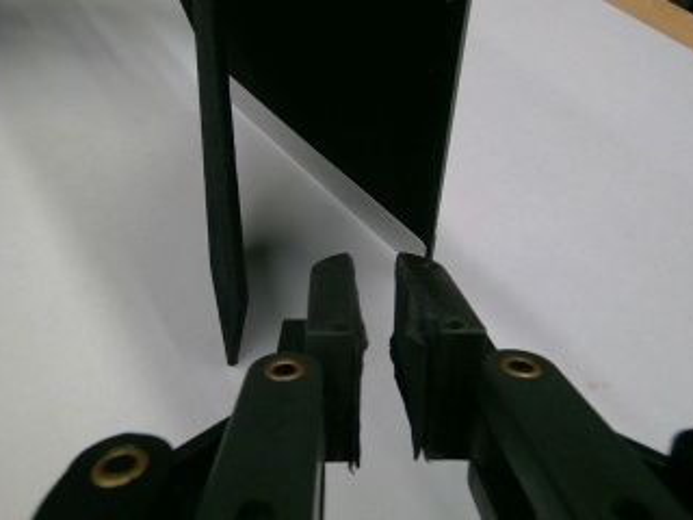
From the camera, how far is the spot at pixel column 299, row 414? Round it. Answer in a sentence. The photo places the spot at pixel column 299, row 414 at a depth of 6 centimeters.
Q: distance between the spot at pixel column 20, row 319 and the spot at pixel column 66, row 87? Round it. Answer in a sentence. The estimated distance from the spot at pixel column 66, row 87 to the spot at pixel column 20, row 319 is 14 centimeters.
Distance of the spot at pixel column 118, row 365 from camera < 8.3 centimeters? no
How far into the scene is the spot at pixel column 146, row 371, counting from the camera? Round it. Answer in a sentence. The depth of the spot at pixel column 146, row 371 is 17 centimeters.
how far past the spot at pixel column 393, row 458 is the spot at pixel column 325, row 254, depth-wise
Round it. Answer in a sentence. The difference in camera distance, the spot at pixel column 325, row 254 minus the spot at pixel column 393, row 458, is 5 centimeters.
Could you estimate how far the spot at pixel column 66, row 87 is from the camera? Round it. Answer in a sentence. Seen from the camera, the spot at pixel column 66, row 87 lies at a depth of 25 centimeters.
